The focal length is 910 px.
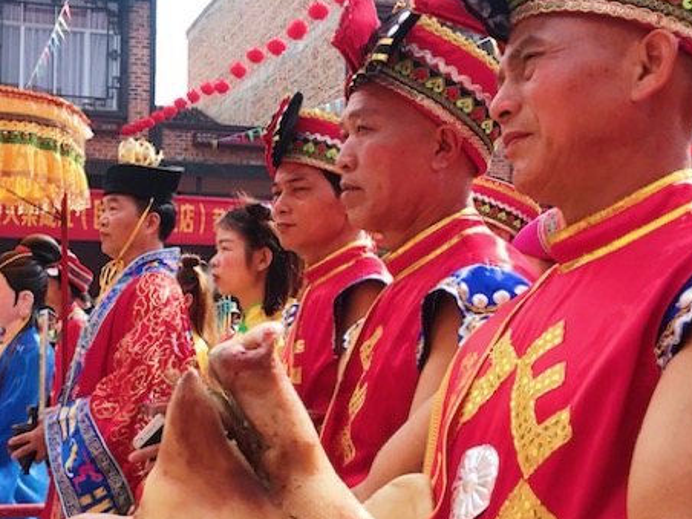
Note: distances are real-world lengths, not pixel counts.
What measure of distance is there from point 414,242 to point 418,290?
15 centimetres

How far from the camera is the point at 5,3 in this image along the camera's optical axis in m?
17.3

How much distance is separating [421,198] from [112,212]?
224 cm

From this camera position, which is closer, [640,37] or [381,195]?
[640,37]

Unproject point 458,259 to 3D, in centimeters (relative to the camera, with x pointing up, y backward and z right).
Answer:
(0, -241, 29)

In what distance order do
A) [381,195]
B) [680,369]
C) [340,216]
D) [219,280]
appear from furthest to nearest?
[219,280], [340,216], [381,195], [680,369]

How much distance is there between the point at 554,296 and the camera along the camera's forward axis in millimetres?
1506

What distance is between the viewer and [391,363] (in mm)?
2346

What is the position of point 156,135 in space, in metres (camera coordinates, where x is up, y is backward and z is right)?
(2.44, -17.66, -3.72)

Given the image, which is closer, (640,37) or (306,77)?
(640,37)

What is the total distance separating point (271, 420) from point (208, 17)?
29.5m

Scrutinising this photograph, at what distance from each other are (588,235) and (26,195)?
3.97m

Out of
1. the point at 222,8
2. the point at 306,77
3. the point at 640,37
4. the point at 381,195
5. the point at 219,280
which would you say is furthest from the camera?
the point at 222,8

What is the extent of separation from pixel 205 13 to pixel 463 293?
29092 millimetres

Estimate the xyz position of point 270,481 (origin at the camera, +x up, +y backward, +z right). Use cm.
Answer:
(-28, -113, -9)

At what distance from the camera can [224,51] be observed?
88.6 feet

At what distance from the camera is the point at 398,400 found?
231 centimetres

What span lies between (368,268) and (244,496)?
2.27 meters

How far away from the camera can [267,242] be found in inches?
180

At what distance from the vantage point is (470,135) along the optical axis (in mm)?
2485

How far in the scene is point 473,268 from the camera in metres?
2.11

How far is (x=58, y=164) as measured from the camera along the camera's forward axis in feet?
15.0
